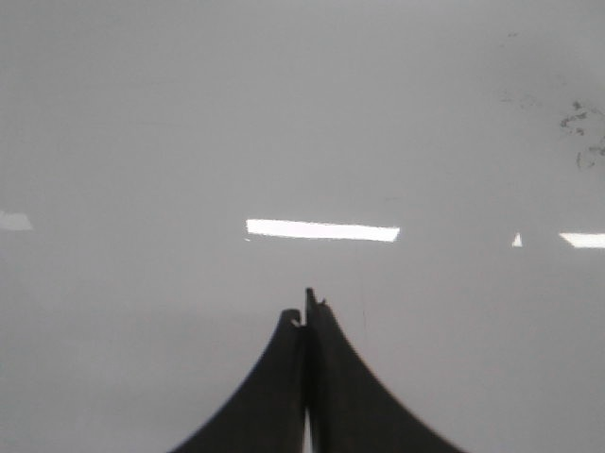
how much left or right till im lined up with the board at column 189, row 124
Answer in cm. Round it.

Around 9 centimetres left.

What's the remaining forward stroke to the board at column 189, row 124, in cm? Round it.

28 centimetres along the approach axis.

